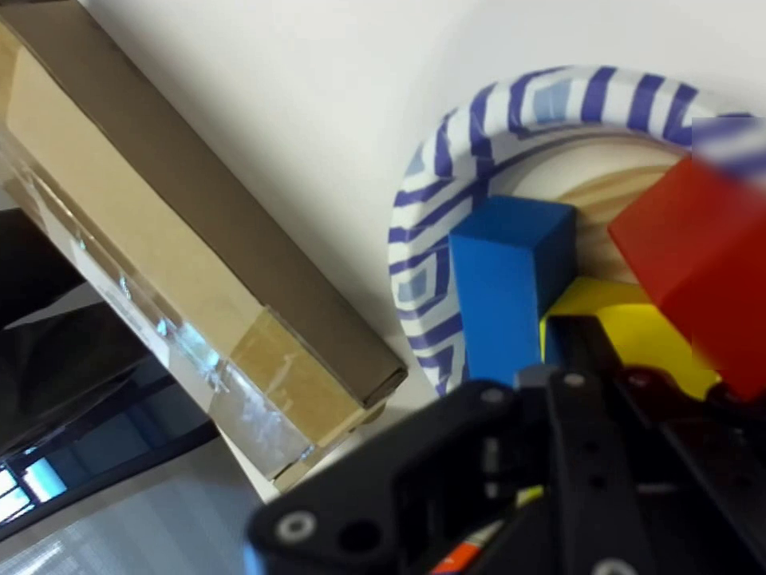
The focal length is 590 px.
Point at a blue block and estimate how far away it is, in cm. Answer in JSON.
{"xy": [501, 299], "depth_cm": 17.9}
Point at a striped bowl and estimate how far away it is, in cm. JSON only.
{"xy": [420, 239], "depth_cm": 18.7}
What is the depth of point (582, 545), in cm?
7.3
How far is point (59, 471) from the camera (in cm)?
292.2
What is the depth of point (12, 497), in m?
2.77
